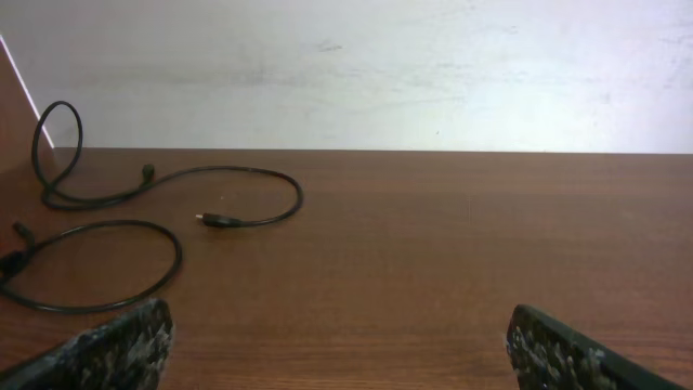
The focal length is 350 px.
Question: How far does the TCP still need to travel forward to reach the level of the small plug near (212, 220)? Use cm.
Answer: 29 centimeters

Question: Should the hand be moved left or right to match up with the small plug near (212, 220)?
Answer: Left

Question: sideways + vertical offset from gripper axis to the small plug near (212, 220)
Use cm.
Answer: Left 16 centimeters; down 14 centimeters

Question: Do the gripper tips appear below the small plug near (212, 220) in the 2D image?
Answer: Yes

